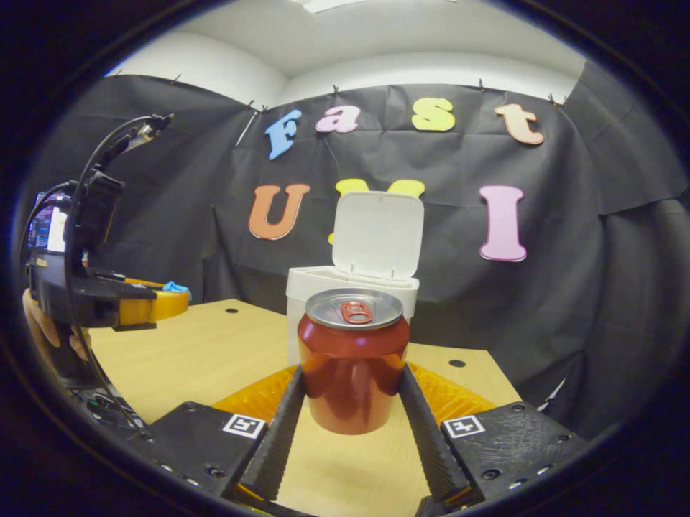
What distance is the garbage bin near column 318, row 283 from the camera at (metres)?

approx. 0.323 meters

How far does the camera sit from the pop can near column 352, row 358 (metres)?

approx. 0.095 meters

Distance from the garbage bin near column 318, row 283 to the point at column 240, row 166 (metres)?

approx. 1.159 meters

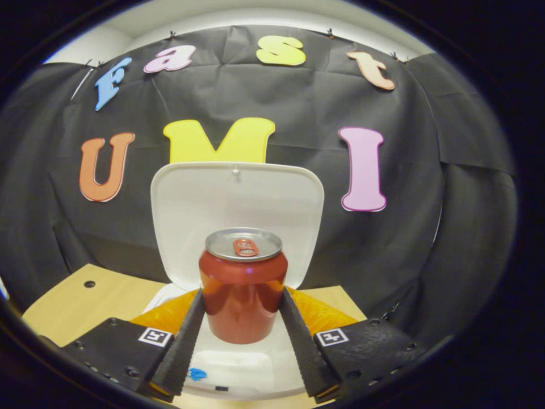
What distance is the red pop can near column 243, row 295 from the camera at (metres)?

approx. 0.095 meters

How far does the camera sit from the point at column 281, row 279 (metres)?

approx. 0.110 meters

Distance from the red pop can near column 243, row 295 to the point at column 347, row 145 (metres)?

approx. 0.555 meters

